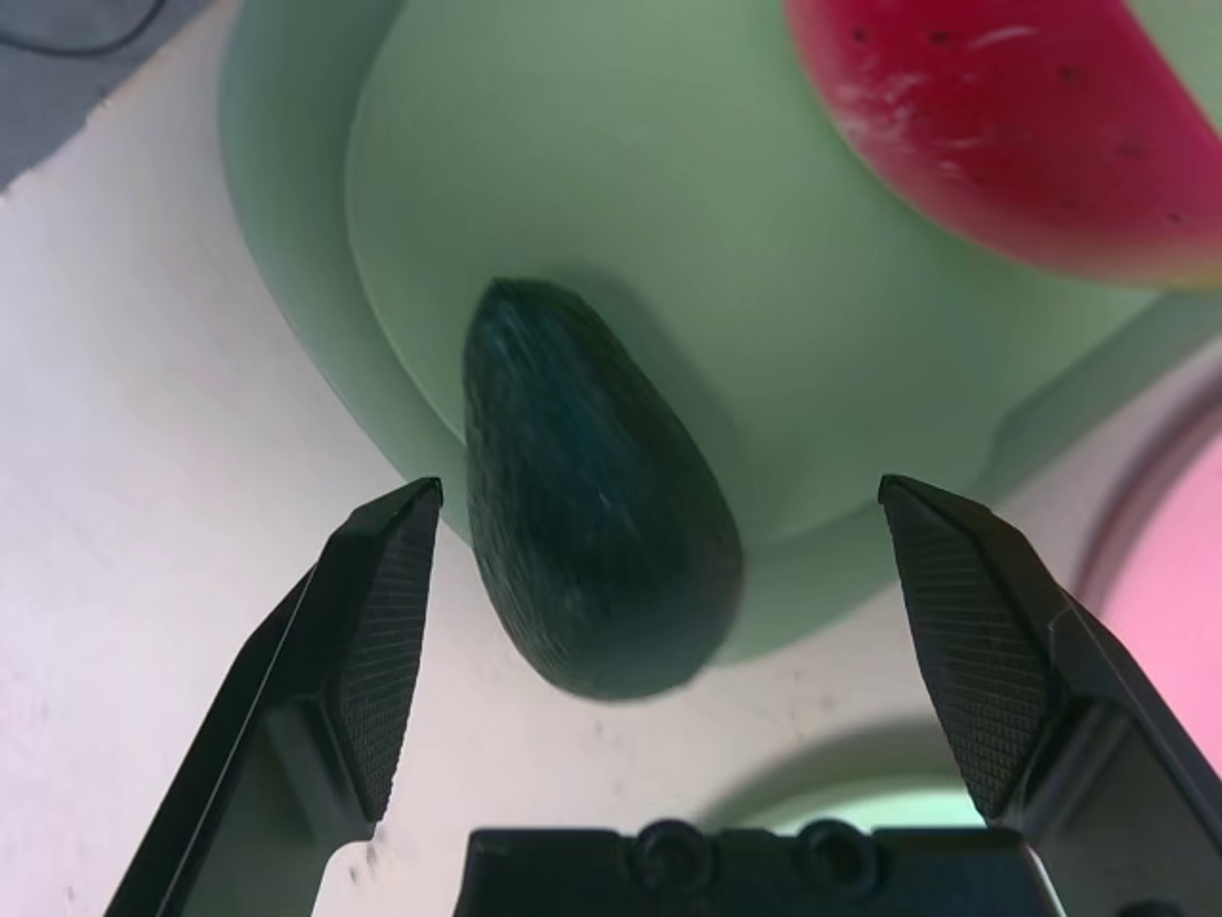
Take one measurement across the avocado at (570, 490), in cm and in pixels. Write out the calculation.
Actual size ≈ 5.0 cm
Edge pixels: (472, 537), (688, 436)
Size in pixels = sqrt((688 - 472)^2 + (537 - 436)^2) = 238 px
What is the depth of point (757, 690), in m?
0.210
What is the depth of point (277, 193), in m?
0.175
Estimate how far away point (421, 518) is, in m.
0.115
